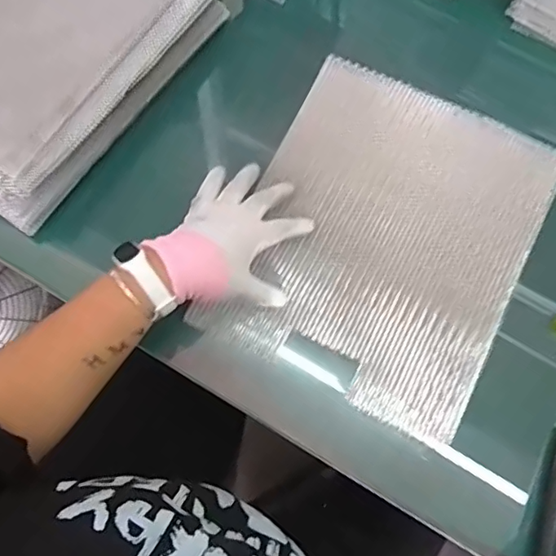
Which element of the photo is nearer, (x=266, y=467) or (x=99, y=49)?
(x=99, y=49)

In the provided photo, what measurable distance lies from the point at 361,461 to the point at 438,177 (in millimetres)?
299

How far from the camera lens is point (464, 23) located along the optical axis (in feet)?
2.26

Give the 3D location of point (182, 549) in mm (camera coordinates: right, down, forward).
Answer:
(-56, 159, 316)

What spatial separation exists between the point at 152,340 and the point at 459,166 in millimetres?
364

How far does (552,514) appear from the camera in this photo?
489 mm

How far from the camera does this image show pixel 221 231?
1.711 feet

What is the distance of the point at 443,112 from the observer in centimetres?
60.3

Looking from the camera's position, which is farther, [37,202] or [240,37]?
[240,37]

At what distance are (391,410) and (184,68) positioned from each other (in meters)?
0.43

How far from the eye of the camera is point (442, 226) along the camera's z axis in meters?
0.58

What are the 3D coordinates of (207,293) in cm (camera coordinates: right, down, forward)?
(-6.3, 1.4, 48.9)

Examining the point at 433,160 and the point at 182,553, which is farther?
the point at 433,160

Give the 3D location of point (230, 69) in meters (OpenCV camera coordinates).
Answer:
(-0.081, -0.349, 0.948)

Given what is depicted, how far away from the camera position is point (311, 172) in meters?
0.59

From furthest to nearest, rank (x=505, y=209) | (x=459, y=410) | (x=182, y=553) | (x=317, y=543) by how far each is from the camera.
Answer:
(x=317, y=543), (x=505, y=209), (x=459, y=410), (x=182, y=553)

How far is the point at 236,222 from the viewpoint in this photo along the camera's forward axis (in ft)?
1.74

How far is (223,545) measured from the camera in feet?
1.10

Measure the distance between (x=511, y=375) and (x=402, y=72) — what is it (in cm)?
40.7

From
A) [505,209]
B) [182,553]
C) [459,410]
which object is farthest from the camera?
[505,209]

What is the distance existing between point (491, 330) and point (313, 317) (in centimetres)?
16.9

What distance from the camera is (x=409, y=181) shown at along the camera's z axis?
1.929 feet
